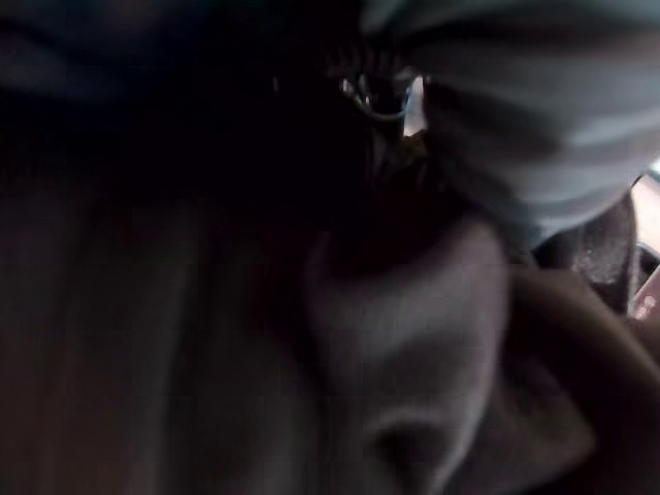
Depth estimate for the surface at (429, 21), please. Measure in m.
~0.060 meters
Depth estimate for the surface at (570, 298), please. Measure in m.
~0.073 meters
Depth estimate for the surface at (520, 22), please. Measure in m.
~0.060 meters
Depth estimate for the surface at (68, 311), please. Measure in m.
~0.071 meters
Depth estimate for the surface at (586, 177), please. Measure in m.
~0.071 meters
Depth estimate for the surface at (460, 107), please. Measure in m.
~0.064 meters
